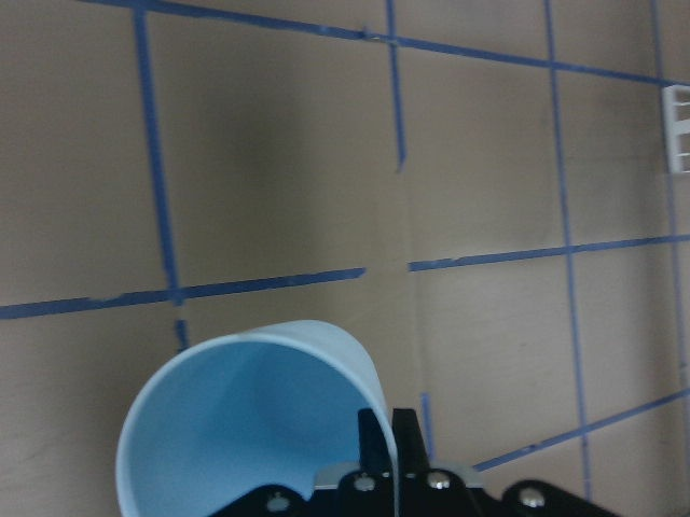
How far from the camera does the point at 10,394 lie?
366 mm

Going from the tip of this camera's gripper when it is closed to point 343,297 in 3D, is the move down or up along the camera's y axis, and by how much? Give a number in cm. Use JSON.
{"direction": "up", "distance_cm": 2.5}

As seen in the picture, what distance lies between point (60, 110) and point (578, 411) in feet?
1.79

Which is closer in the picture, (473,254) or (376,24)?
(376,24)

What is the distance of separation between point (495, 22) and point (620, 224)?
9.62 inches

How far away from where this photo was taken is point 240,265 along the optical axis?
16.16 inches

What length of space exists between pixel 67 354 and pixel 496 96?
42.9 cm

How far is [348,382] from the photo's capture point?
218 millimetres

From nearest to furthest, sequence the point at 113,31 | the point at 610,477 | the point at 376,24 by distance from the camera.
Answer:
the point at 113,31, the point at 376,24, the point at 610,477

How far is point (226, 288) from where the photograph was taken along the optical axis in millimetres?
407

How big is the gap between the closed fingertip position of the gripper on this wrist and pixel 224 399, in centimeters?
7.0

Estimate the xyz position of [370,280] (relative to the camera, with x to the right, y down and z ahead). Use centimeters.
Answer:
(2.0, 1.8, 44.4)

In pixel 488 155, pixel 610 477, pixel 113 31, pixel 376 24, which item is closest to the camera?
pixel 113 31

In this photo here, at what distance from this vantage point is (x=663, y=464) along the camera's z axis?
1.846 ft

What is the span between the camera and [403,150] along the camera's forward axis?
1.464 ft

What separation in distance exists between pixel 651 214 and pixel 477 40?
26.9 centimetres

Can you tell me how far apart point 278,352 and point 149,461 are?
7.7cm

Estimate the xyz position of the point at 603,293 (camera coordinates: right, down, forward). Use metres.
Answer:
(0.267, 0.034, 0.523)

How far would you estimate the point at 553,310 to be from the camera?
505mm

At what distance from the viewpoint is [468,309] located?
0.48 meters

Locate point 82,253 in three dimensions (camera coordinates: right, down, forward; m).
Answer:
(-0.199, -0.005, 0.375)

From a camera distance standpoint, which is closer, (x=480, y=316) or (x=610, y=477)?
(x=480, y=316)

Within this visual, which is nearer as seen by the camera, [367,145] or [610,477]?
[367,145]

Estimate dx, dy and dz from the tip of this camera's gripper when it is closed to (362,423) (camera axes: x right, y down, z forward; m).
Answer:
(-0.008, -0.009, -0.014)

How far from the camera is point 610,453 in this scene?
540mm

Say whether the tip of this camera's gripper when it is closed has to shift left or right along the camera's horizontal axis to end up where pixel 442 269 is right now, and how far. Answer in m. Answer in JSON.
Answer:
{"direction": "right", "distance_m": 0.075}

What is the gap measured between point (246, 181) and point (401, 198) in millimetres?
137
